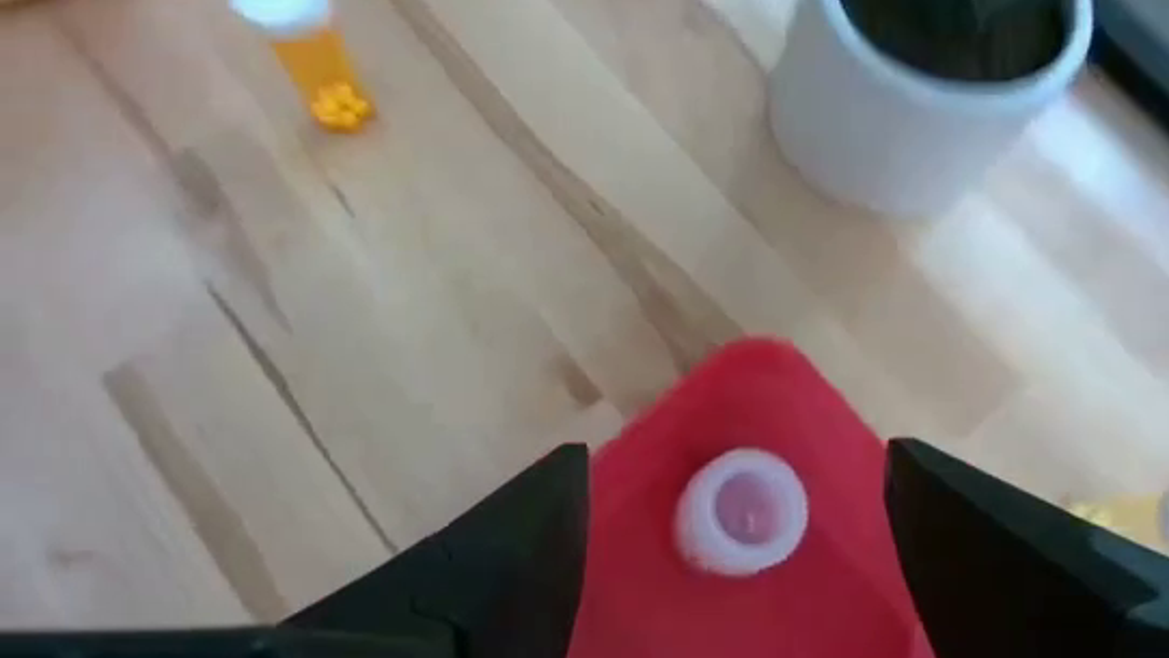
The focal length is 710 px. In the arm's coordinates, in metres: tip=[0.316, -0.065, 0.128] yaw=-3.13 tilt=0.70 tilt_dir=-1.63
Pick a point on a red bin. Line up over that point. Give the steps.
Red bin: at (743, 609)
Where the gripper would land: (711, 526)
Offset right in the picture ≈ 0.016 m
Offset up in the picture ≈ -0.020 m
Picture right, in the arm's axes = (cos(yaw), sin(yaw)) = (cos(-3.13), sin(-3.13)) = (-1.000, -0.012)
Picture up, in the arm's axes = (-sin(yaw), cos(yaw)) = (0.012, -1.000)
Move = offset right × picture right + offset up × picture up = 0.016 × (-1.000, -0.012) + (-0.020) × (0.012, -1.000) = (-0.016, 0.020) m
Goal = tip + move = (0.316, -0.065) + (-0.016, 0.020) = (0.300, -0.045) m
Distance to move = √((-0.016)² + 0.020²) = 0.026 m
Lined up to begin with (within 0.02 m)? 0.026 ≥ 0.02, so no
